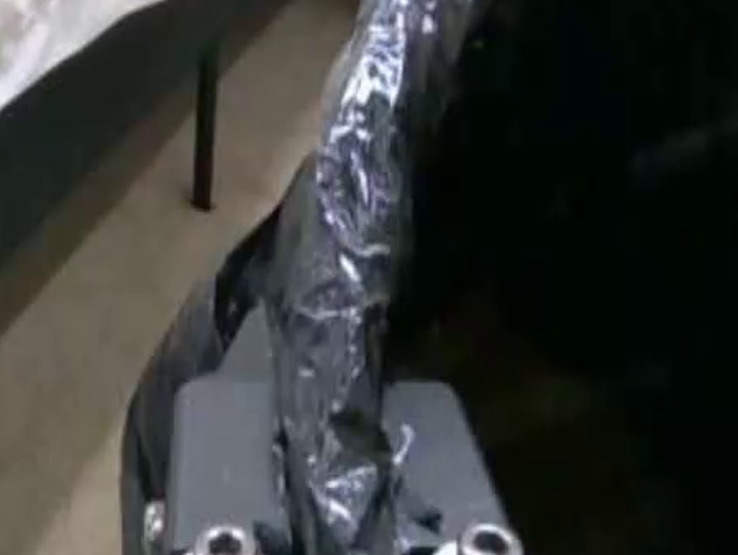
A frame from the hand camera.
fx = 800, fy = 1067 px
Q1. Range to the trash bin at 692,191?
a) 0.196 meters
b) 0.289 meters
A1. a

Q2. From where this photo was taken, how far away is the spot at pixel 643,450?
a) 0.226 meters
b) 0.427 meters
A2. a

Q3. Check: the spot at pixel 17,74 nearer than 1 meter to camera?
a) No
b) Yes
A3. b

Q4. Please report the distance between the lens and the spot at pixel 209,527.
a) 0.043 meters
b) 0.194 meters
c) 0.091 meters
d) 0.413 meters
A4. c

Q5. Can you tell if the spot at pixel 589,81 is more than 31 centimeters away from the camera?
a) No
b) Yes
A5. a

